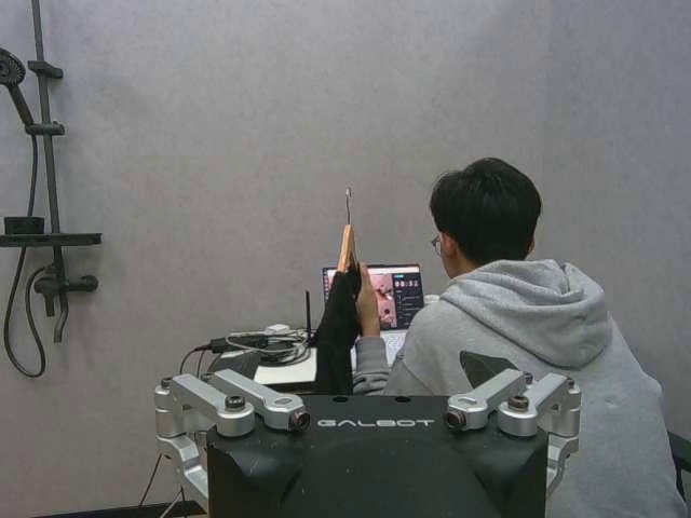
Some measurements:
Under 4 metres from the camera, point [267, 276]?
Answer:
yes
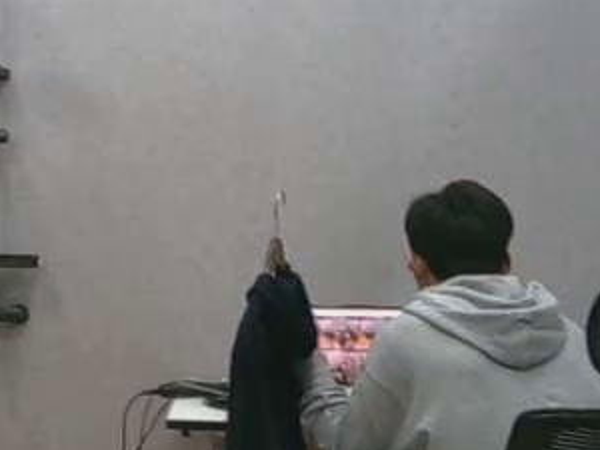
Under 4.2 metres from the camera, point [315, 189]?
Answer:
yes
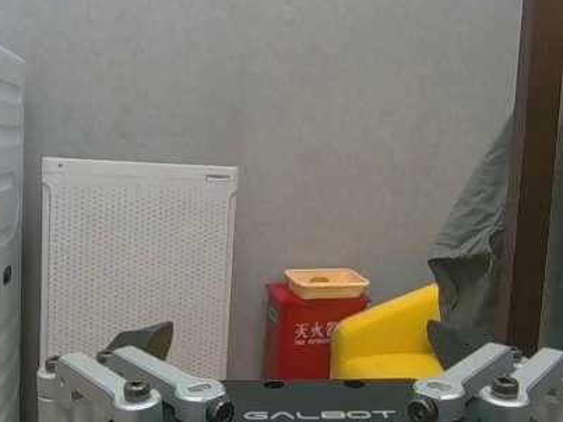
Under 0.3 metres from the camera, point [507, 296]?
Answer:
no
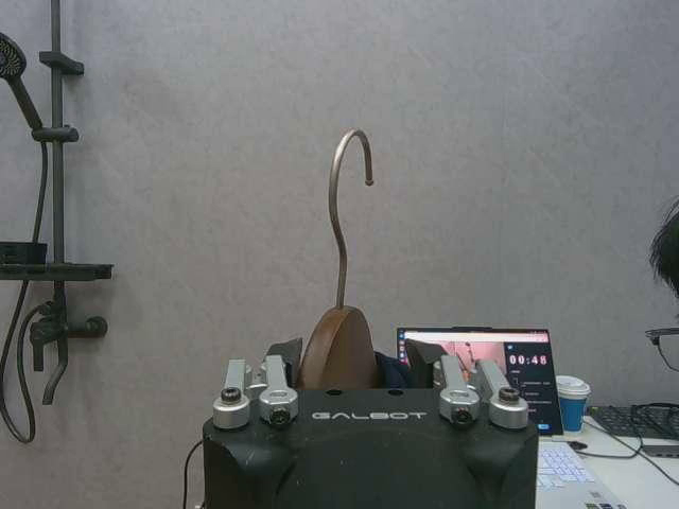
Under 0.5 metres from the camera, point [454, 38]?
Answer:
no
